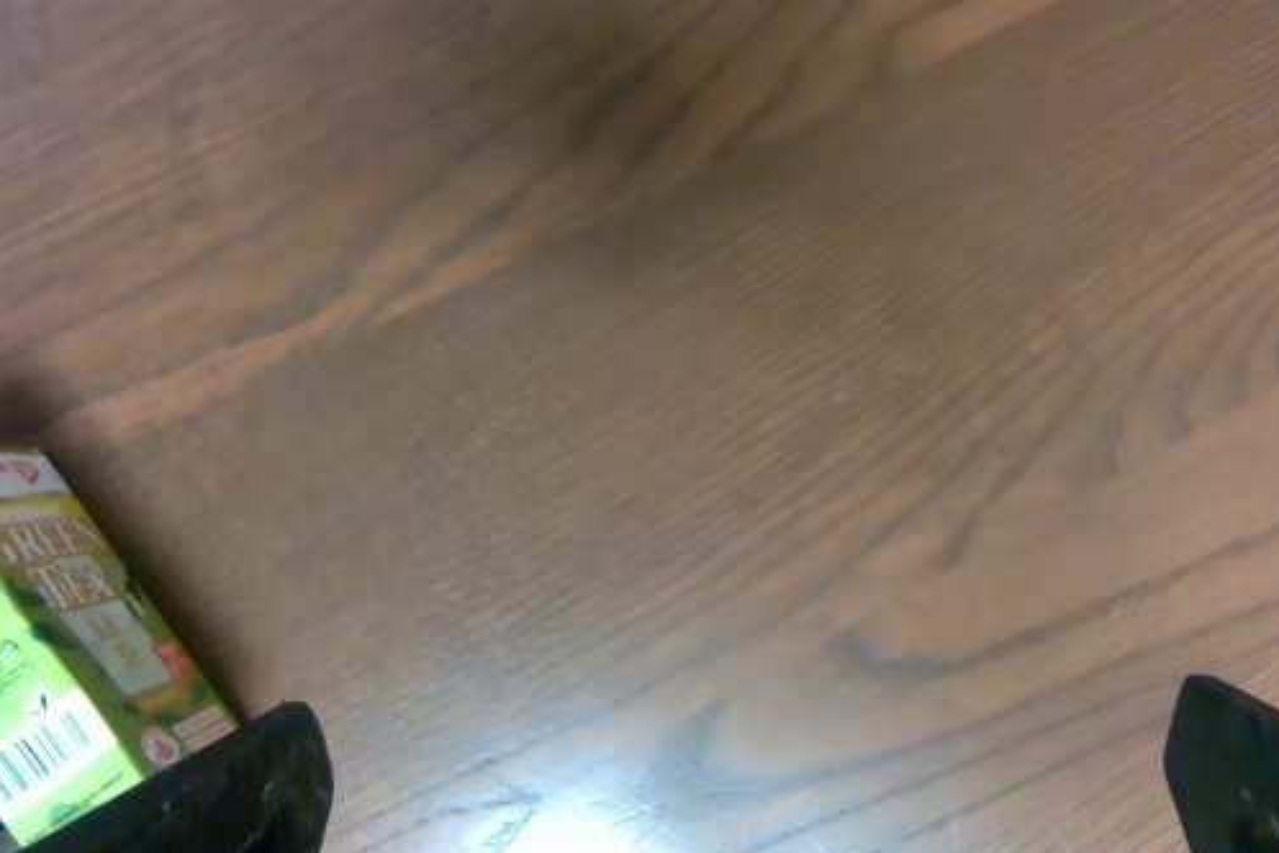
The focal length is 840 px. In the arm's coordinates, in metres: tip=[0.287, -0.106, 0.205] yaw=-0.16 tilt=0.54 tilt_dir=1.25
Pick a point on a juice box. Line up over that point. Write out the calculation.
Juice box: pixel (65, 697)
Going straight down, the gripper lands at: (674, 612)
Error right in the picture ≈ -0.175 m
Error up in the picture ≈ -0.021 m
Picture right, in the arm's axes = (cos(yaw), sin(yaw)) = (cos(-0.16), sin(-0.16)) = (0.987, -0.159)
Picture up, in the arm's axes = (-sin(yaw), cos(yaw)) = (0.159, 0.987)
Move = error right · picture right + error up · picture up = -0.175 · (0.987, -0.159) + (-0.021) · (0.159, 0.987) = (-0.176, 0.007) m
Target = tip + move = (0.287, -0.106) + (-0.176, 0.007) = (0.111, -0.099) m
Distance to move = √((-0.176)² + 0.007²) = 0.176 m
Lined up to begin with (within 0.02 m)? 0.176 ≥ 0.02, so no
